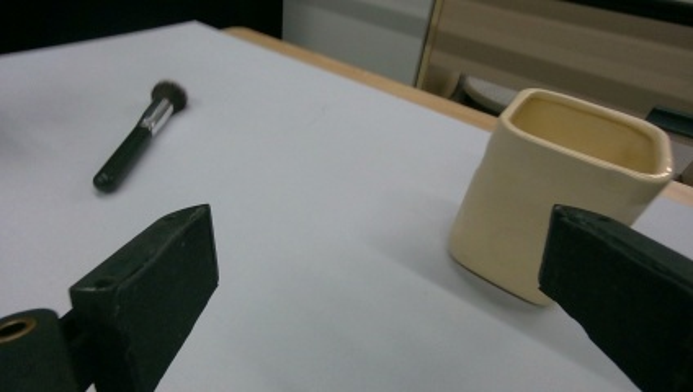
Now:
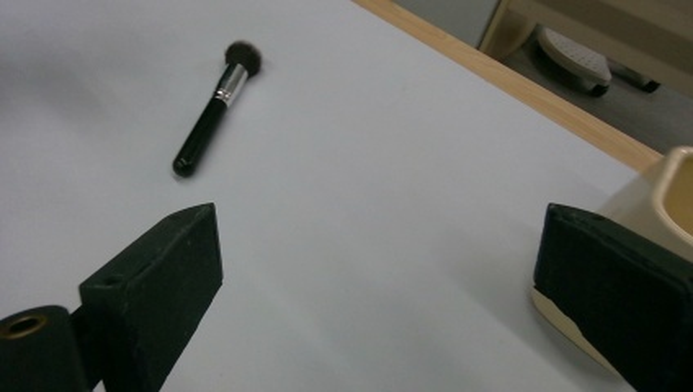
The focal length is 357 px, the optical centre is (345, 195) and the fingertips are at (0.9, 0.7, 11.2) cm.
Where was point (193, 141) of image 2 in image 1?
[115, 161]
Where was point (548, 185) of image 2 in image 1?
[459, 167]
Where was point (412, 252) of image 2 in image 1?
[336, 230]
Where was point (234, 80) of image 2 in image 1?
[160, 112]
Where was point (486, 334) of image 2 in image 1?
[411, 288]
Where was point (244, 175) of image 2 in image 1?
[168, 186]
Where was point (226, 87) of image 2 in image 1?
[151, 116]
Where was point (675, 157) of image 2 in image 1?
[522, 96]
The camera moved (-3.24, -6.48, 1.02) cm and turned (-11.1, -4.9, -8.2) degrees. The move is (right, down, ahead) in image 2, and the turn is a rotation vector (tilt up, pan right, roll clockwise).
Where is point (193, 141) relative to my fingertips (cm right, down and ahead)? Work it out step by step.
Match in image 1: (115, 161)
Lens distortion: small
With the camera's turn undone = (115, 161) rotated by (11.1, 4.9, 8.2) degrees = (159, 62)
Parallax in y = 62 - 141 = -79 px
Pixels from centre = 62 - 195 = -133 px
Depth = (focal length * move down - pixels from centre * move ahead) / parallax = (357 * (-6.48) - (-133) * 1.02) / (-79) = (-2313.36 - (-135.66)) / (-79) = -2177.7 / (-79) = 27.6 cm
Right of the camera = (x - centre x) * depth / focal length = (193 - 345) * 27.6 / 357 = -11.8 cm
Down from the camera = (y - centre y) * depth / focal length = (141 - 195) * 27.6 / 357 = -4.2 cm
Offset = (right, down, depth) - fingertips = (-11.8, -4.2, 27.6) - (0.9, 0.7, 11.2) = (-12.7, -4.9, 16.4) cm
Would the fingertips close on that exact spot? no
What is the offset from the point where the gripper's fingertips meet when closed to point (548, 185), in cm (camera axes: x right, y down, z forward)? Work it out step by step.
Match in image 1: (459, 167)
Lens distortion: small
With the camera's turn undone = (459, 167) rotated by (11.1, 4.9, 8.2) degrees = (506, 114)
Parallax in y = 114 - 185 = -71 px
Pixels from centre = 114 - 195 = -81 px
Depth = (focal length * move down - pixels from centre * move ahead) / parallax = (357 * (-6.48) - (-81) * 1.02) / (-71) = (-2313.36 - (-82.62)) / (-71) = -2230.74 / (-71) = 31.4 cm
Right of the camera = (x - centre x) * depth / focal length = (548 - 345) * 31.4 / 357 = 17.9 cm
Down from the camera = (y - centre y) * depth / focal length = (185 - 195) * 31.4 / 357 = -0.9 cm
Offset = (right, down, depth) - fingertips = (17.9, -0.9, 31.4) - (0.9, 0.7, 11.2) = (17.0, -1.6, 20.2) cm
Would the fingertips close on that exact spot? no
